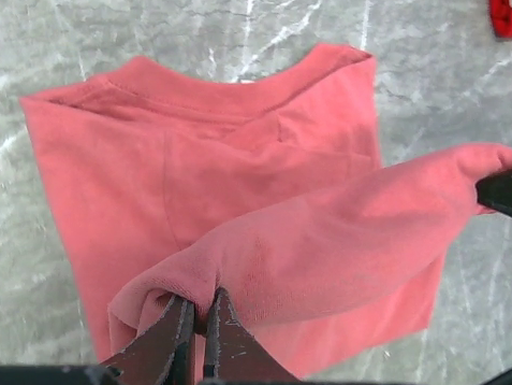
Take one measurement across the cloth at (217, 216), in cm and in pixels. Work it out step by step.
Physical size: about 24.1 cm
Opposite edges: (58, 228), (475, 198)
Size in pixels = sqrt((475 - 58)^2 + (228 - 198)^2) = 418 px
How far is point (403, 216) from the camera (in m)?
0.209
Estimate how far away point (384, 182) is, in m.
0.218
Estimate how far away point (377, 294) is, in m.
0.192
